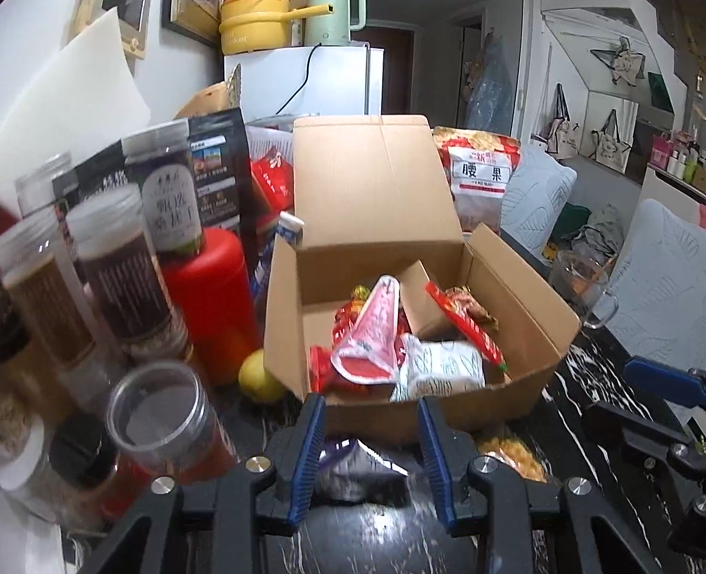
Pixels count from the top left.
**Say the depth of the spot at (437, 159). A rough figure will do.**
477 mm

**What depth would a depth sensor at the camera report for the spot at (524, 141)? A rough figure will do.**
1706 mm

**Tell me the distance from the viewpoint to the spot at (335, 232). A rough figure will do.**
415 mm

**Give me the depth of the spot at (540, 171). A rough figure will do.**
682 mm

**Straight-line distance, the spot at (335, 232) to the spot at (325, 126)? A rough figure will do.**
204 mm

